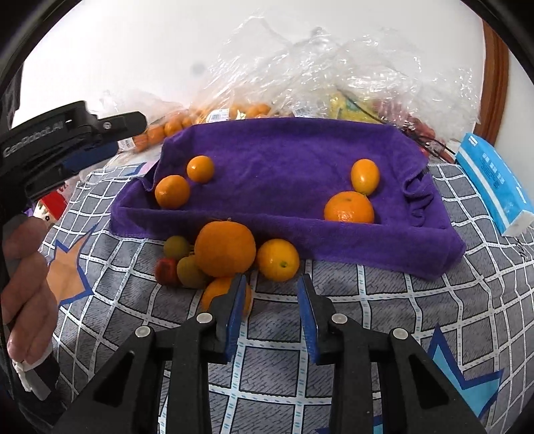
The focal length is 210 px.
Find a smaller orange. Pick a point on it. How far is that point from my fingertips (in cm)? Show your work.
Where the fingertips would meet: at (272, 284), depth: about 12.9 cm
Smaller orange: at (277, 259), depth: about 13.8 cm
Ahead = object depth - fingertip depth = 13.8 - 12.9 = 0.9 cm
Right of the fingertips: about 0.4 cm
Down from the fingertips: about -1.5 cm
Straight-line distance = sqrt(ahead^2 + right^2 + down^2) = sqrt(0.9^2 + 0.4^2 + (-1.5)^2) = 1.8 cm
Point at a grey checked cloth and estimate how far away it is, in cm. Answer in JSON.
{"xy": [366, 316], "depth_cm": 12.5}
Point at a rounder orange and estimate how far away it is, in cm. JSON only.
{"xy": [348, 207], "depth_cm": 15.1}
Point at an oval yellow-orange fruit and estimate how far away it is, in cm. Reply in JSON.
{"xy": [365, 176], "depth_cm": 18.6}
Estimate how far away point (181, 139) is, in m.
0.278
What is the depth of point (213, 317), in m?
0.074
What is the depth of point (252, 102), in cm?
33.5
